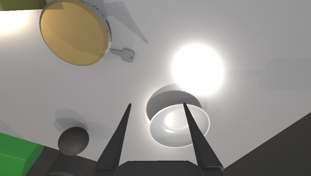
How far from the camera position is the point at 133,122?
0.31 metres

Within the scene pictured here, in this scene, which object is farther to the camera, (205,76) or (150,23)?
(205,76)

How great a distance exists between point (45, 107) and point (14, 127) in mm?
100

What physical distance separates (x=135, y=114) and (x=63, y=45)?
0.593 ft

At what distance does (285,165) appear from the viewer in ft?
6.02

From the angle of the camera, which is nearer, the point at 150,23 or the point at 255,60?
the point at 150,23

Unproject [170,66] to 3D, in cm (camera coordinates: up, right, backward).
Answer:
(3.7, 2.6, -24.7)

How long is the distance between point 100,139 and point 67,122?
84 millimetres

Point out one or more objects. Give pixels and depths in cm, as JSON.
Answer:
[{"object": "can", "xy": [75, 31], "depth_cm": 17.9}, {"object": "key", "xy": [124, 54], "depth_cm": 22.9}, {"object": "ball", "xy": [73, 141], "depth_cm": 27.0}, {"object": "bowl", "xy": [176, 125], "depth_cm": 31.7}]

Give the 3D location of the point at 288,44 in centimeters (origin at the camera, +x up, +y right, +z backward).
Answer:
(7.3, 22.2, -23.4)

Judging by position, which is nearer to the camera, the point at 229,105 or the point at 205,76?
the point at 205,76

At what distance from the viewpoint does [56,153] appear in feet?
5.02

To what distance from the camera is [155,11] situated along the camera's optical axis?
201 mm

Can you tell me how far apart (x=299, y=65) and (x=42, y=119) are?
516mm

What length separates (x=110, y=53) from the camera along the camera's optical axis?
23.1 cm

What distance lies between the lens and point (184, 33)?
219 millimetres

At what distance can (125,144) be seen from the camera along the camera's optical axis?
35.0 centimetres

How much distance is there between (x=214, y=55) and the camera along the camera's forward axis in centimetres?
23.9
